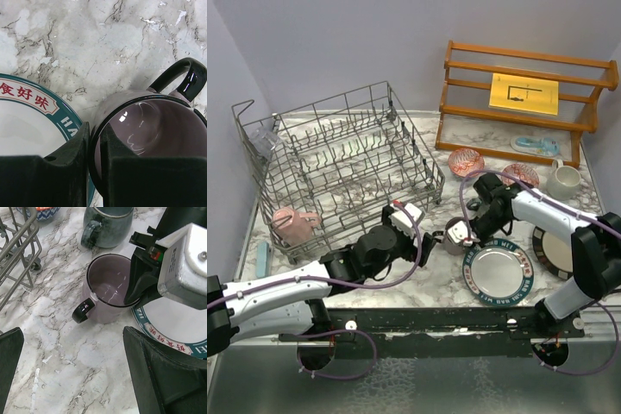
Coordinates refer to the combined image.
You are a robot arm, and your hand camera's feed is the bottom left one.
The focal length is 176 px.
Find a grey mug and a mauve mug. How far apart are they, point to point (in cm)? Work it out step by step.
Grey mug: at (109, 221), depth ≈ 30.6 cm
Mauve mug: at (104, 294), depth ≈ 32.0 cm
Offset in the image plane ≈ 12.7 cm
Depth offset = 32.0 - 30.6 = 1.4 cm
Total distance = √(offset in the image plane² + depth offset²) = √(12.7² + 1.4²) = 12.8 cm
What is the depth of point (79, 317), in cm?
24.0
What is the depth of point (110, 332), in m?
0.31
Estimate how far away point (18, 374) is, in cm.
27.6
